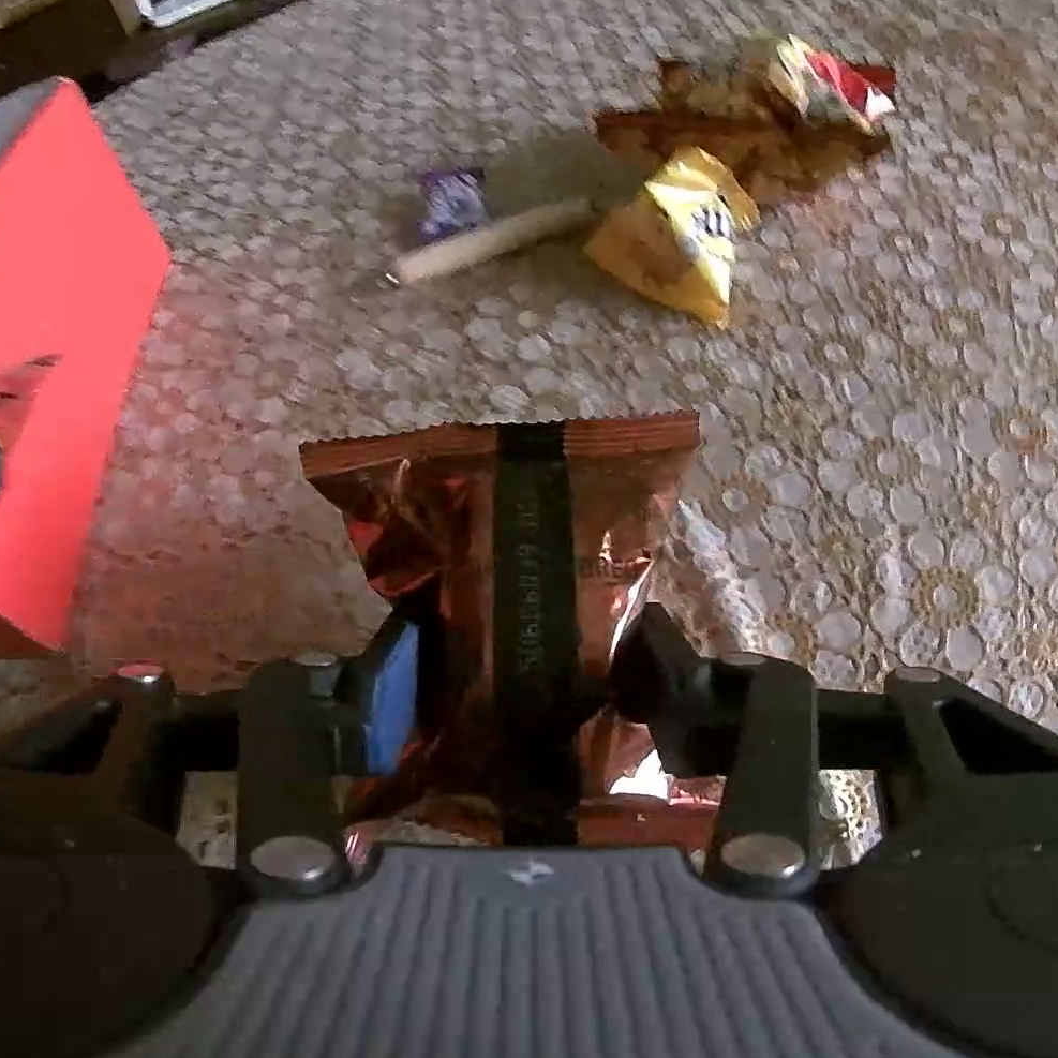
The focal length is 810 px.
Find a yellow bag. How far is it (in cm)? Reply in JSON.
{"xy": [672, 236], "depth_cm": 25.6}
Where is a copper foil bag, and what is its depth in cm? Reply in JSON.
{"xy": [527, 498], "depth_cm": 13.3}
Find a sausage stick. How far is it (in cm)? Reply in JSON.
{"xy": [490, 241], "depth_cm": 30.2}
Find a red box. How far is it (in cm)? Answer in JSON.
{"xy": [34, 359], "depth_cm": 23.0}
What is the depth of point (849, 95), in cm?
27.6
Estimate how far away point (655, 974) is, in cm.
4.4
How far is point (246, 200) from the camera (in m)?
0.376
